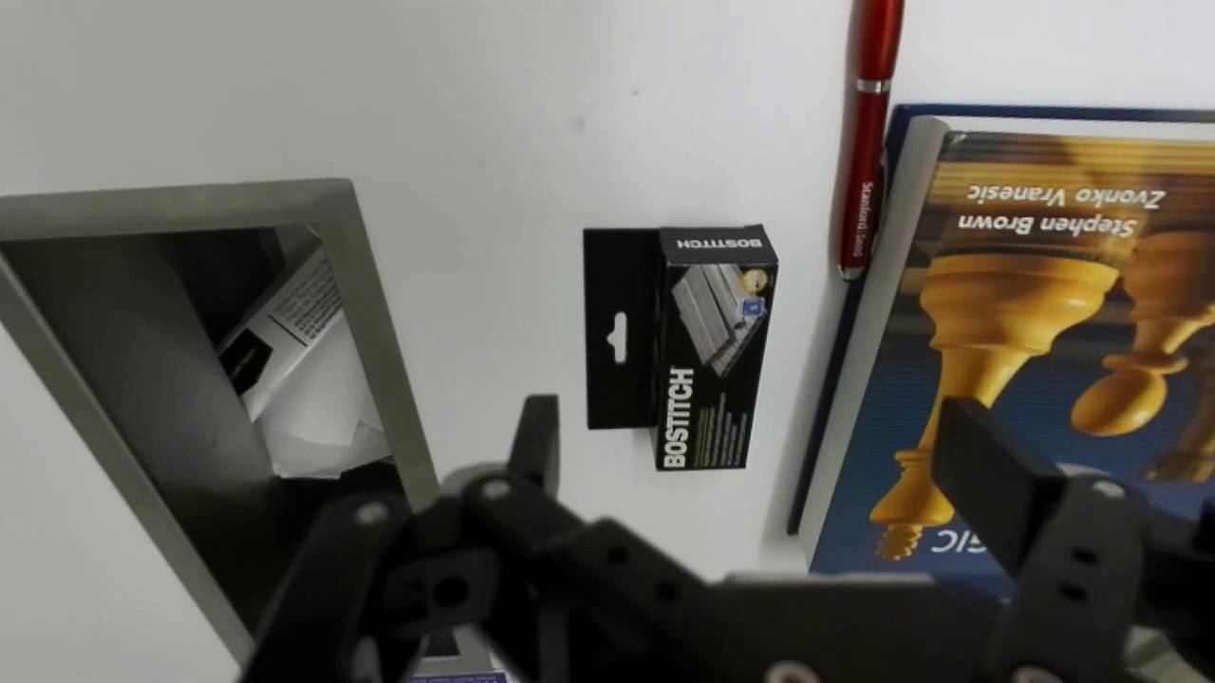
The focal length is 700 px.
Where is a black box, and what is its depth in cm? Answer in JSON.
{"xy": [681, 392], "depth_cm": 29.8}
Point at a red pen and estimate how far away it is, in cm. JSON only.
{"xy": [862, 216], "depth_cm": 27.3}
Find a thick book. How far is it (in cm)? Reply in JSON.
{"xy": [1036, 309], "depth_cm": 25.9}
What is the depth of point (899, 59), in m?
0.242
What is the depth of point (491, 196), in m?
0.268
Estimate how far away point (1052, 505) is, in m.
0.118
